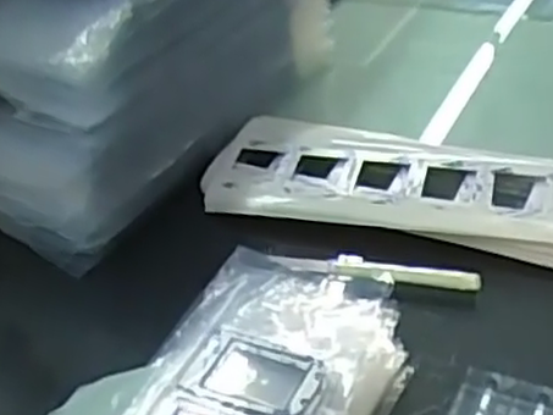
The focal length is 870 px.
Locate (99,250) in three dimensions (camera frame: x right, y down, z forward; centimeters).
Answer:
(-9.8, 2.4, 47.9)

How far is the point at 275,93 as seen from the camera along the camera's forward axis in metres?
0.637

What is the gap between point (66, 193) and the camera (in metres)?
0.459

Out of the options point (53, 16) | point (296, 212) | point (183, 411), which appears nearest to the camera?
point (183, 411)

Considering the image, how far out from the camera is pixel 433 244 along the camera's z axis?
47.8 centimetres

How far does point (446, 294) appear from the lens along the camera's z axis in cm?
44.7

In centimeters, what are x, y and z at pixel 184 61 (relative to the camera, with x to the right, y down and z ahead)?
(-5.6, -8.9, 53.1)

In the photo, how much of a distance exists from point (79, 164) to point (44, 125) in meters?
0.029

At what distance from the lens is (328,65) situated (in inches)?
27.11

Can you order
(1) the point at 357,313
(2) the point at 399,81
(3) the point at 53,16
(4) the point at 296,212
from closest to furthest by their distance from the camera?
1. (1) the point at 357,313
2. (3) the point at 53,16
3. (4) the point at 296,212
4. (2) the point at 399,81

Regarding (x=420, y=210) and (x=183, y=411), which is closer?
(x=183, y=411)

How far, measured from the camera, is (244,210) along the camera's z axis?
1.657 ft

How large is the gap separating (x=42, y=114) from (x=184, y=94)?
0.109 meters

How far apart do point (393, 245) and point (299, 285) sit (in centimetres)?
10.9

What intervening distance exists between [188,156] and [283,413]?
23.2 cm

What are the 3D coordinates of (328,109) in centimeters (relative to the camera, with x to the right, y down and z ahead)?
(4.1, -7.8, 69.0)

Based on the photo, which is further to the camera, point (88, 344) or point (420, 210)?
point (88, 344)

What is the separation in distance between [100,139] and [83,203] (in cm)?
3.5

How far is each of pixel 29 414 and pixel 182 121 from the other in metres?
0.216

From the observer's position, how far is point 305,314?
371 millimetres

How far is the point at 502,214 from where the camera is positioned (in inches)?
18.73

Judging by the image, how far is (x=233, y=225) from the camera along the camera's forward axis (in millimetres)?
501

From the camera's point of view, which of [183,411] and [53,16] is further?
[53,16]
